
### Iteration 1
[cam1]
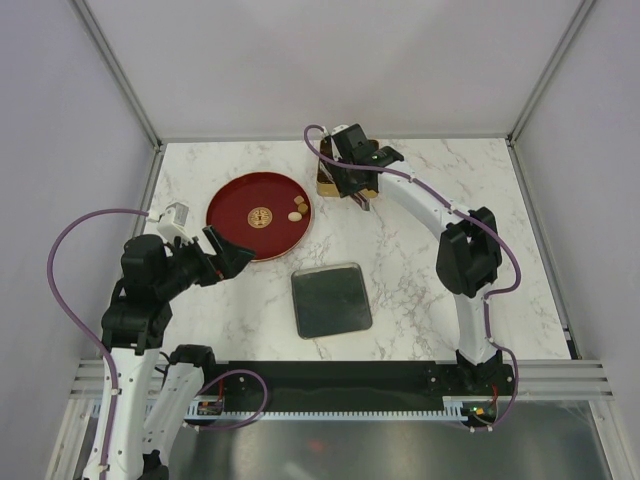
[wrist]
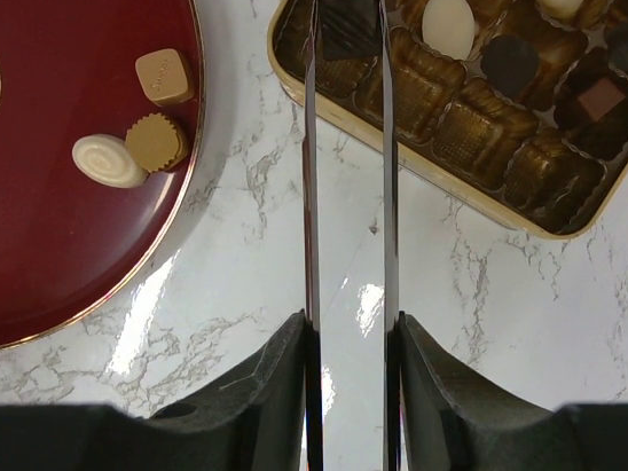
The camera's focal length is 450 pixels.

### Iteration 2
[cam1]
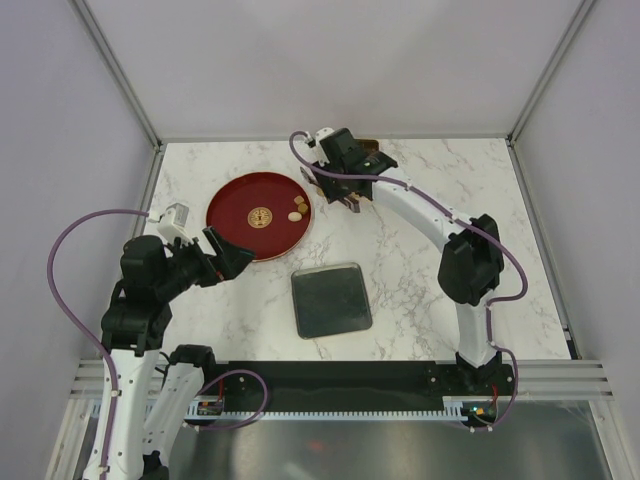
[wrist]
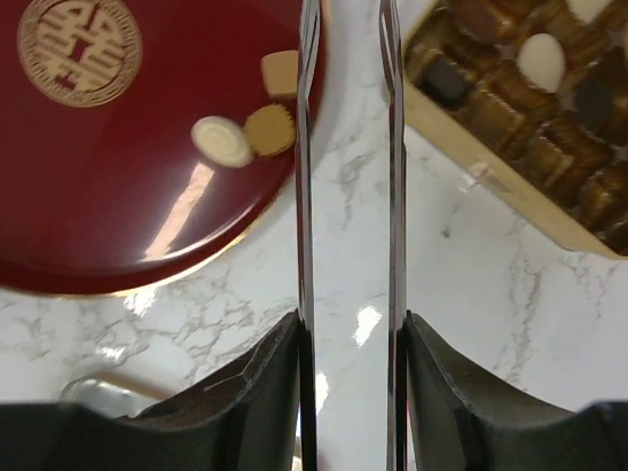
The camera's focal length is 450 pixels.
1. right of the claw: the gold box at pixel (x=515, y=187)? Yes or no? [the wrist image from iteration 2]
yes
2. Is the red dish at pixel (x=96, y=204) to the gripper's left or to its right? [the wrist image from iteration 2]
left
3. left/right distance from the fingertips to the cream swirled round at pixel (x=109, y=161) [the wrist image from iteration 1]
It comes to 13.1 cm to the left.
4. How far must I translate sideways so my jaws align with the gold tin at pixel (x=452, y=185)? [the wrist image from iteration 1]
4.9 cm to the right.
